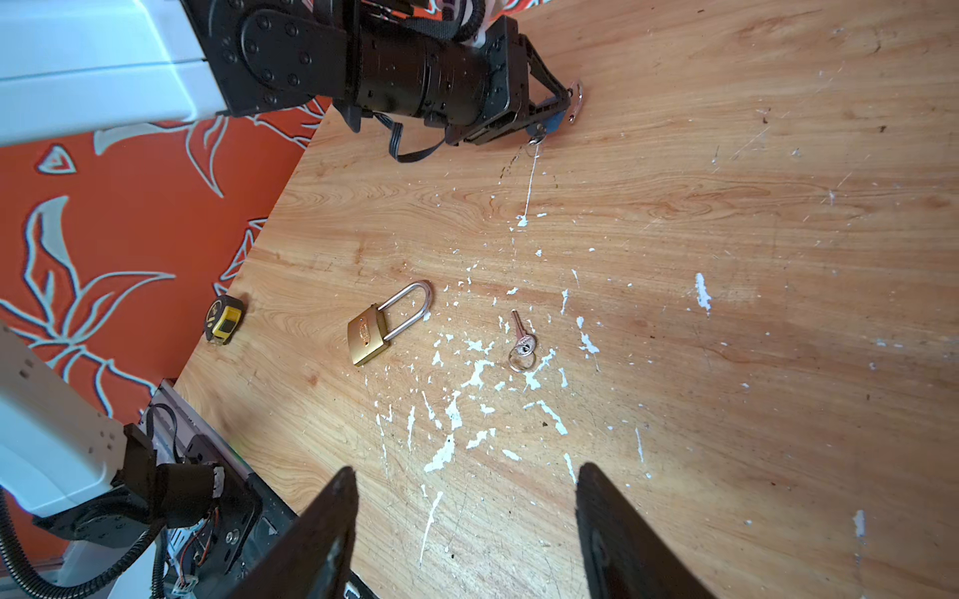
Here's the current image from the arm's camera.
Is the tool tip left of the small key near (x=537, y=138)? Yes.
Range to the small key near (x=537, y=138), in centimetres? 36.0 cm.
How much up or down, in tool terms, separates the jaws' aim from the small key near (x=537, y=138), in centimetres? Up by 6.2 cm.
